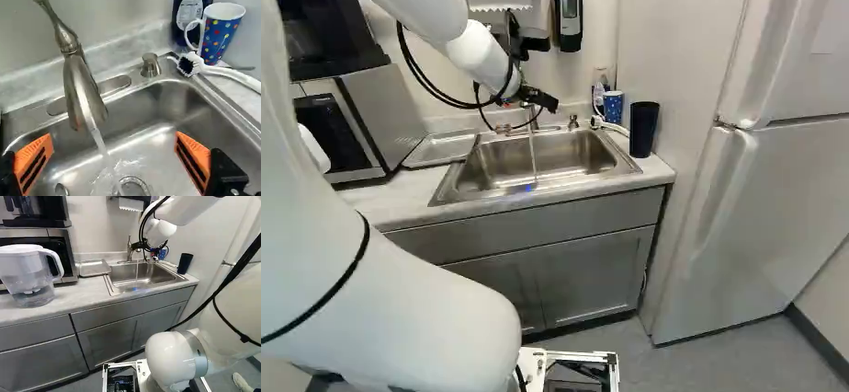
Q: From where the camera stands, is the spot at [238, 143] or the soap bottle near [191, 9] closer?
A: the spot at [238, 143]
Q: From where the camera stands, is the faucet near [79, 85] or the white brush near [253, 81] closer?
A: the faucet
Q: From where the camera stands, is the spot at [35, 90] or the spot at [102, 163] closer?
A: the spot at [35, 90]
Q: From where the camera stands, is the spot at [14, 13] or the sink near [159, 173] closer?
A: the spot at [14, 13]
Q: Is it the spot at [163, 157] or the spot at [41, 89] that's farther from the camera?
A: the spot at [163, 157]
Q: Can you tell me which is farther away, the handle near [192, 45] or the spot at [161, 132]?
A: the spot at [161, 132]
